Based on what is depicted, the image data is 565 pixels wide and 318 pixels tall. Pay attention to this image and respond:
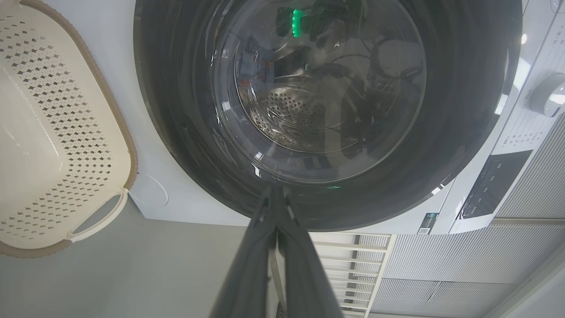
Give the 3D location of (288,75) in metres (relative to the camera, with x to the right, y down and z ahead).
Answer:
(0.007, -0.111, 0.315)

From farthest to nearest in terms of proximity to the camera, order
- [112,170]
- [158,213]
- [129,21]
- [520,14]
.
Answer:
[158,213]
[112,170]
[129,21]
[520,14]

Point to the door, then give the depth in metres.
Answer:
(176, 111), 0.302 metres

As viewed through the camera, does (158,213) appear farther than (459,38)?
Yes

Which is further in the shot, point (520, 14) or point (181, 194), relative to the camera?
point (181, 194)

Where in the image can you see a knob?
[547, 94]

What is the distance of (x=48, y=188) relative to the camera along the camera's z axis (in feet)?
1.167

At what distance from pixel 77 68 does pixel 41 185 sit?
8.51 inches

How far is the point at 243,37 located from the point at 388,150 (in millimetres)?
260

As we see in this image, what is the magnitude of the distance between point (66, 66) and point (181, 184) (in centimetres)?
26.4

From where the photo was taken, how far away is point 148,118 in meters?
0.368

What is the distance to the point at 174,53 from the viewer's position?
0.856ft

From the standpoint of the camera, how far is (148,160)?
42.3cm

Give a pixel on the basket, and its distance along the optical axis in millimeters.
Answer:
(66, 111), 346 millimeters

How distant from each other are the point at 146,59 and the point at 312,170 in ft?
0.946

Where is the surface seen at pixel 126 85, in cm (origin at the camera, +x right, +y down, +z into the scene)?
(-24.8, -10.5, 33.8)

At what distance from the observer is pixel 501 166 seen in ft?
1.050

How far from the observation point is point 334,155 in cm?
36.3

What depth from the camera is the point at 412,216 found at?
400 millimetres

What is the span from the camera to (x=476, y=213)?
0.380 m
